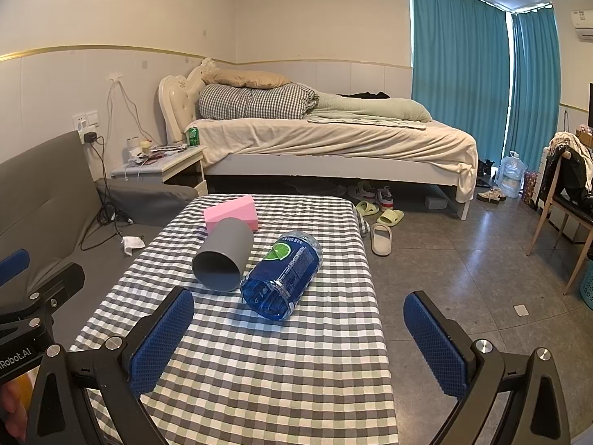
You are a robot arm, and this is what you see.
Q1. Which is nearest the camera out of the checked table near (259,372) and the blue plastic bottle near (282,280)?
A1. the checked table

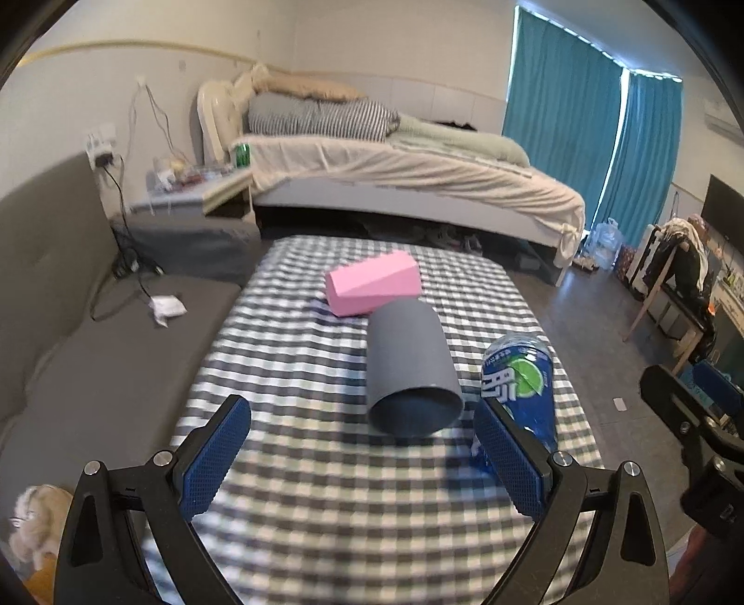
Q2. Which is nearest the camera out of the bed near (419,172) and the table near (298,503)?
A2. the table

